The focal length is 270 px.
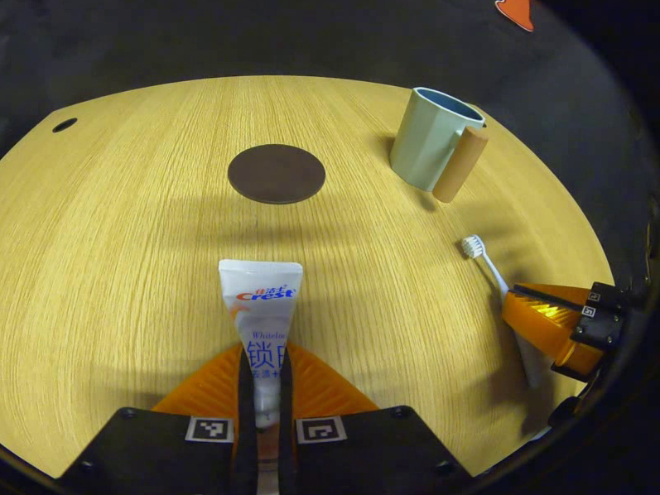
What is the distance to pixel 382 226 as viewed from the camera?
0.738ft

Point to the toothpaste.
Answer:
[262,301]

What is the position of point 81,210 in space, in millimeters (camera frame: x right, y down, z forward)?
(-229, -38, 165)

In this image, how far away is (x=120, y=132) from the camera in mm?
239

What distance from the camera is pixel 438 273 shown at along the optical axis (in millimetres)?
209

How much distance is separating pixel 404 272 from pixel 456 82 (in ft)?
2.028

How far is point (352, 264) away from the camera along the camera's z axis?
19.7 centimetres

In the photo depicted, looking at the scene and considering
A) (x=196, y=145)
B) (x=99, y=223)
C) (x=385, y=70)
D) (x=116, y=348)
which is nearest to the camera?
(x=116, y=348)

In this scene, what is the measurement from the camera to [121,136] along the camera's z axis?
0.235 m

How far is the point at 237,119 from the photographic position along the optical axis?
0.284 metres

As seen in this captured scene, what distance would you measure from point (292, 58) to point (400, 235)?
0.488m

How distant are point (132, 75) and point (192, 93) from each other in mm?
204

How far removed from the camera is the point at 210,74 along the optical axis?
1.307 ft

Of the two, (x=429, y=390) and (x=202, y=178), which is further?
(x=202, y=178)

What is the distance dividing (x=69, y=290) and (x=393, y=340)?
24.3 cm

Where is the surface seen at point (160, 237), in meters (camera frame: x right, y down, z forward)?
(-0.129, -0.008, 0.172)

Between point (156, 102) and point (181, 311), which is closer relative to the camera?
point (181, 311)

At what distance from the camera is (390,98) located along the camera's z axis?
1.379 ft
